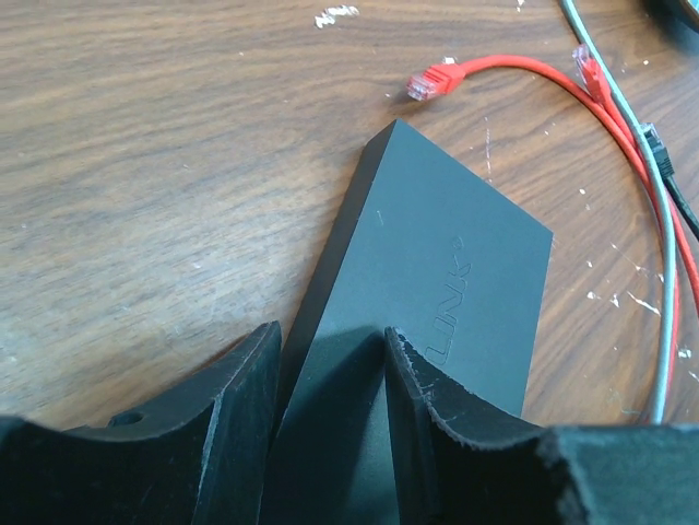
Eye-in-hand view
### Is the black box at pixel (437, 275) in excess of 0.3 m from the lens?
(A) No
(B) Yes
A

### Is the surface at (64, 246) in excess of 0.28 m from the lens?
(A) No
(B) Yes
A

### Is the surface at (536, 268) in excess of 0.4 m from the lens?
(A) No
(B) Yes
A

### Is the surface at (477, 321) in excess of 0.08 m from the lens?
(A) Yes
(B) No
A

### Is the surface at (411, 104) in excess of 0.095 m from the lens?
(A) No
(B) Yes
B

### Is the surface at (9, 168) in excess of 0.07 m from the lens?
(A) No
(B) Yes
B

